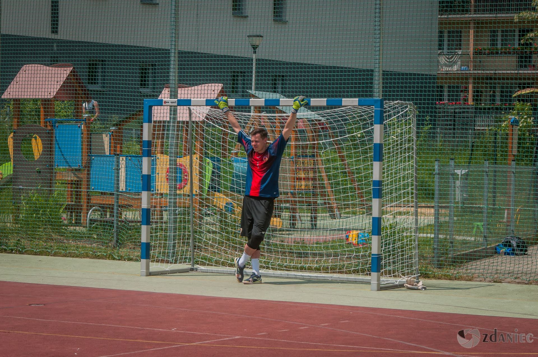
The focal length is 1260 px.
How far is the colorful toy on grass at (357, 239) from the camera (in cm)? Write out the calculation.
Endpoints: (345, 235), (369, 238)
True size ≈ 36.3 cm
Size in pixels = √((369 − 345)² + (238 − 235)²) = 24 px
Distance from the camera = focal length × true size / size in pixels = 1260 × 36.3 / 24 = 1905.8 cm
